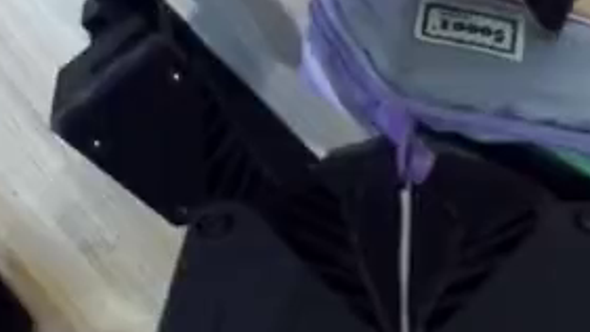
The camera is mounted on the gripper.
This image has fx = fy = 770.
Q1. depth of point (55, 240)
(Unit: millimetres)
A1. 394 mm.

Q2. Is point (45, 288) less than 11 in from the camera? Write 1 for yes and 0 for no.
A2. 0

